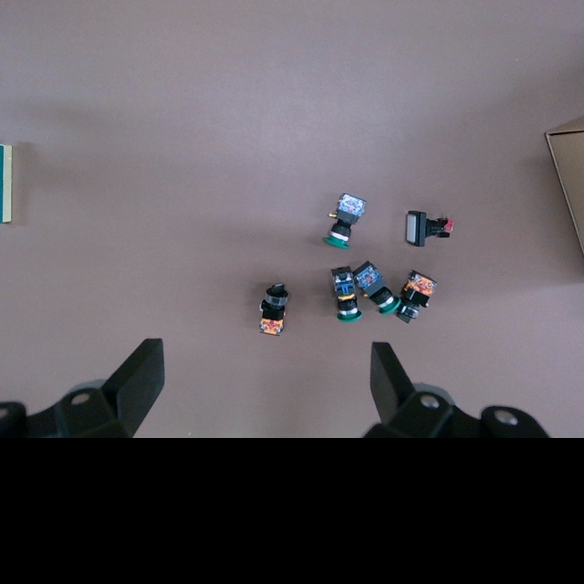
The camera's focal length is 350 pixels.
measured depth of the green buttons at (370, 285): 527 millimeters.
